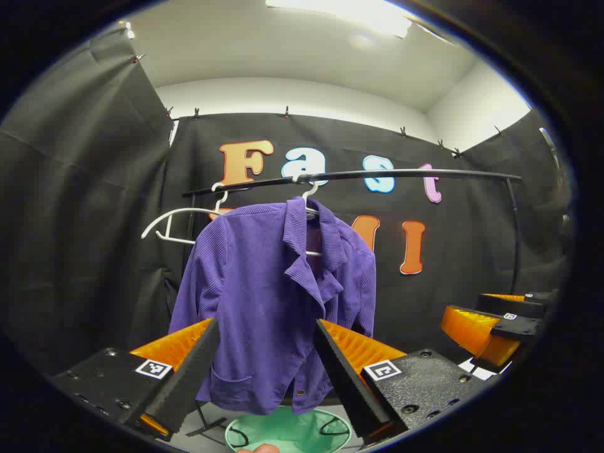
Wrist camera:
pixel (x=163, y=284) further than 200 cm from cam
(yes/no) no
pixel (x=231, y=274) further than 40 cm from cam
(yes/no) no
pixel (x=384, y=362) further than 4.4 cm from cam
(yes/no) yes
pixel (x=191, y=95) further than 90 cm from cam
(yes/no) yes
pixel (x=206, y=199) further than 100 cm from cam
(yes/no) no
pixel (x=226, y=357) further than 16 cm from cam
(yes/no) yes
